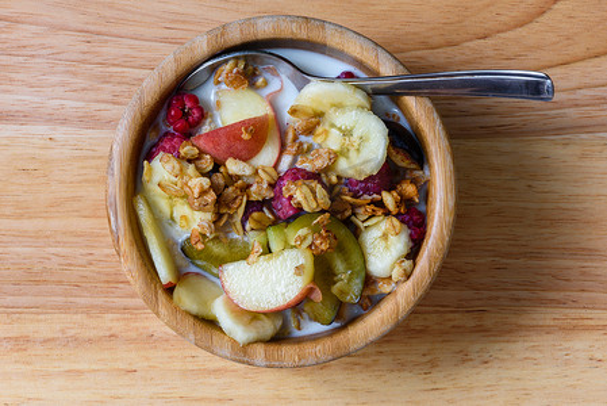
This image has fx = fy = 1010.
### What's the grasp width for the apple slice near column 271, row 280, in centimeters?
2.5

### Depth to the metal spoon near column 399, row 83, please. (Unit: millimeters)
446

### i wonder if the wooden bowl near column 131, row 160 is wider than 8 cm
yes

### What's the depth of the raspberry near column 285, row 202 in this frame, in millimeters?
449

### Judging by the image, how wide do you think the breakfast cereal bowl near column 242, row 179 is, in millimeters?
158

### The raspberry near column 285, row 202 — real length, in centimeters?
2.3

